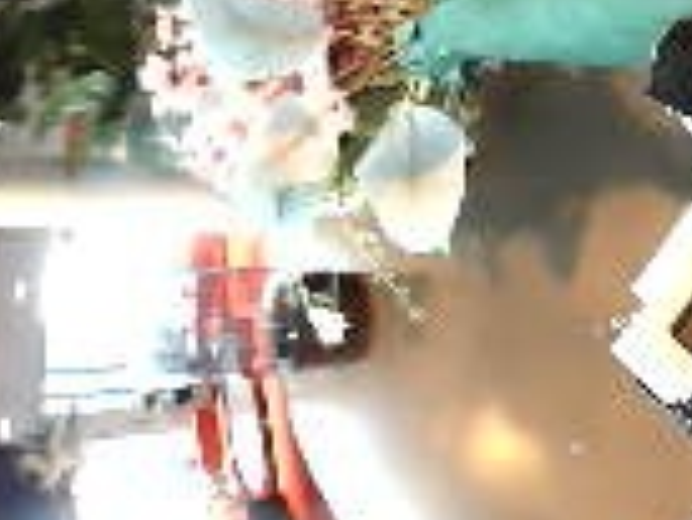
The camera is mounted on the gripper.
(1) Ranking pixel <300, 406> and pixel <598, 507> by distance from the camera, which comes out farther?
Solution: Pixel <300, 406>, by depth.
(2) Tell me the distance from the camera to pixel <487, 360>.
Solution: Pixel <487, 360> sits about 28.4 cm away.
(3) the depth at pixel <588, 280>?
Solution: Approximately 21.2 cm.
(4) What's the range from the camera to pixel <426, 477>?
Solution: 33.9 cm from the camera.
(5) How far back from the lens is pixel <684, 461>?
Solution: 13.4 cm or so.
(6) In this picture, how far from the camera is pixel <391, 360>?
Solution: It's 40.6 cm away.
(7) What is the true 3D distance from pixel <588, 280> to pixel <391, 360>?
Solution: Around 24.3 cm, point to point.
